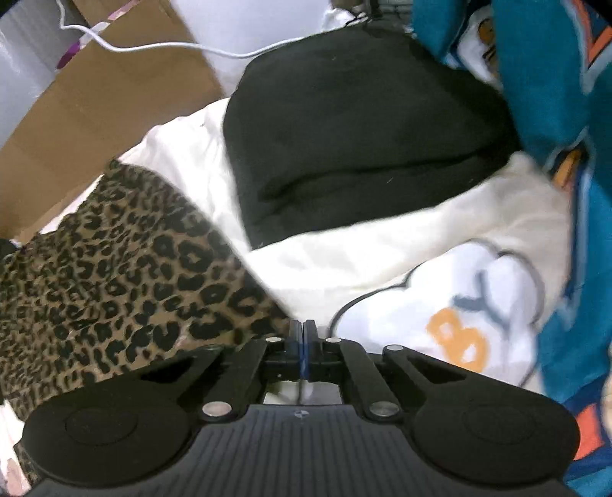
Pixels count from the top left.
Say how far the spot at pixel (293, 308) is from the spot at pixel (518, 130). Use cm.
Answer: 24.8 cm.
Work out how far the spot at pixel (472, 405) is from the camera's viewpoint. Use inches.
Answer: 2.2 in.
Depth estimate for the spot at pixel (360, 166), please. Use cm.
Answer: 21.4 cm.
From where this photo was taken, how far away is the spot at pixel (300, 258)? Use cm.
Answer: 22.7 cm.
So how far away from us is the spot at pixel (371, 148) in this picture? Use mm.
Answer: 215 mm.
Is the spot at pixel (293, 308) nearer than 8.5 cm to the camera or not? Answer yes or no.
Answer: No.
